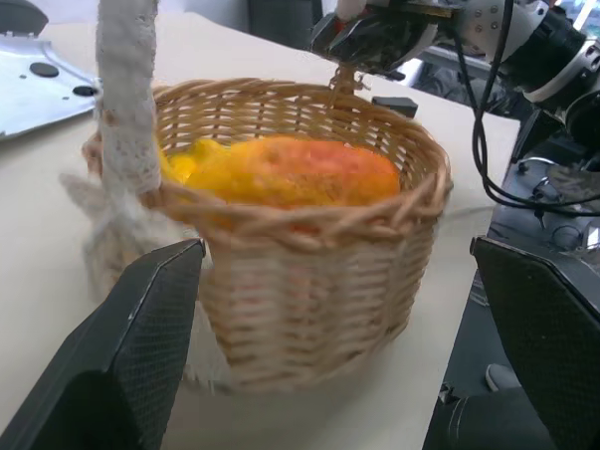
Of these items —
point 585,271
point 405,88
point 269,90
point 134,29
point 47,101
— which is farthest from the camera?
point 405,88

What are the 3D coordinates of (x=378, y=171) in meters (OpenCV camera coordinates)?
(0.046, -0.031, 0.229)

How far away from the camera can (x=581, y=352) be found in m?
0.06

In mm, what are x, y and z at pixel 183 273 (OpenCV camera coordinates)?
(-25, 11, 85)

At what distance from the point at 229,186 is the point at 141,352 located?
15.7cm

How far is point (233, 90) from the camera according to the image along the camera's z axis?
294 mm

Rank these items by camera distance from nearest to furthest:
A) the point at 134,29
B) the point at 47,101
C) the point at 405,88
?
1. the point at 134,29
2. the point at 47,101
3. the point at 405,88

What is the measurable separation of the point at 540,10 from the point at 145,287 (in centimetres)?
36.9

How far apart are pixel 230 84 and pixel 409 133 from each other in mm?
136

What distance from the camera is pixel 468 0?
0.30 metres

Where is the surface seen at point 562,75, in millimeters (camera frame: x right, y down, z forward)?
(215, -123, 320)

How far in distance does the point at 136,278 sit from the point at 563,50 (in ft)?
1.22

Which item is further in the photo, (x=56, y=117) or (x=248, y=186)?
(x=56, y=117)

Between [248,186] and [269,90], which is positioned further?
[269,90]

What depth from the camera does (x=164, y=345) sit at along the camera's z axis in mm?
73

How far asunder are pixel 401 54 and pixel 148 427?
30.8cm

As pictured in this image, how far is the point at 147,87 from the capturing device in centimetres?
12.4

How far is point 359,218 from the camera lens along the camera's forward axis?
14.7 centimetres

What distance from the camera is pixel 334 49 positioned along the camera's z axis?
0.950ft

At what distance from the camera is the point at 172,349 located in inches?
3.02

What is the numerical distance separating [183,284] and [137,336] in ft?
0.08

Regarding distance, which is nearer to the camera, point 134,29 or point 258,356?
point 134,29

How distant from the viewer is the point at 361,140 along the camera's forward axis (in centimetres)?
29.5
